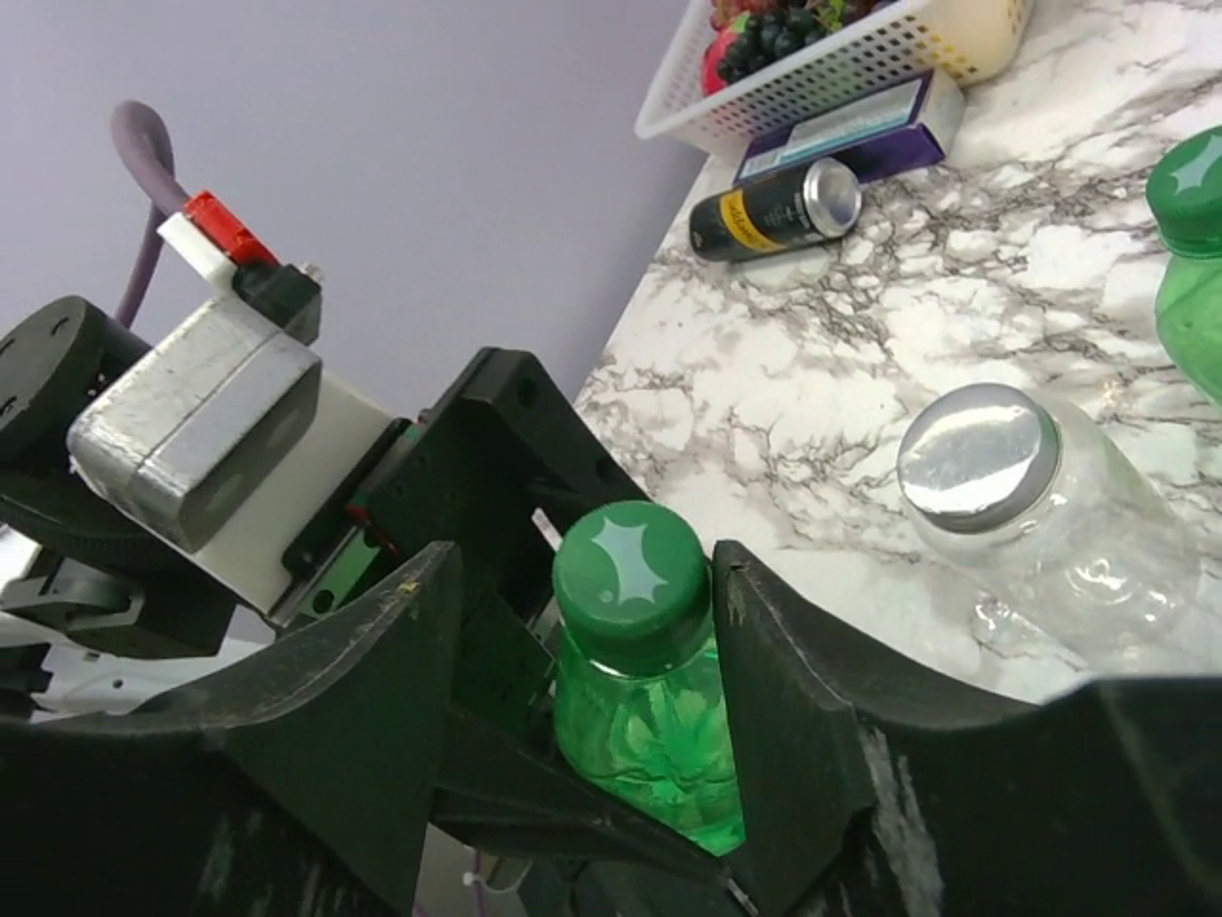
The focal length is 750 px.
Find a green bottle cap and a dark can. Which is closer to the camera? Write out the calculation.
Green bottle cap: pixel (631, 572), depth ≈ 13.9 cm
Dark can: pixel (804, 205), depth ≈ 53.3 cm
Depths: 13.9 < 53.3
Answer: green bottle cap
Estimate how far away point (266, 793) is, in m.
0.068
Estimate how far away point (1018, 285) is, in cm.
42.5
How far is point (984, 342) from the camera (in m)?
0.427
